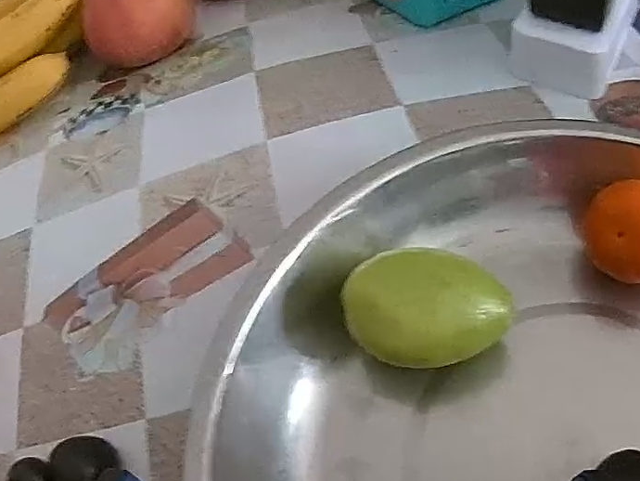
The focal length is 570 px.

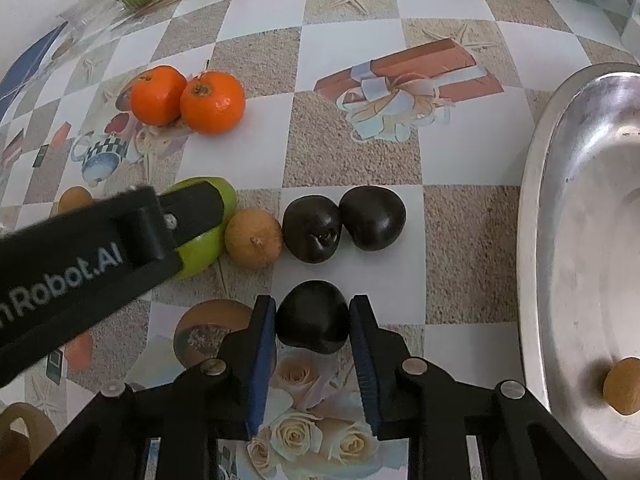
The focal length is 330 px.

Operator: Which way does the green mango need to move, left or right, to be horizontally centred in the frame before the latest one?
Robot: left
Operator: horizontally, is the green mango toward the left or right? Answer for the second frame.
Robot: left
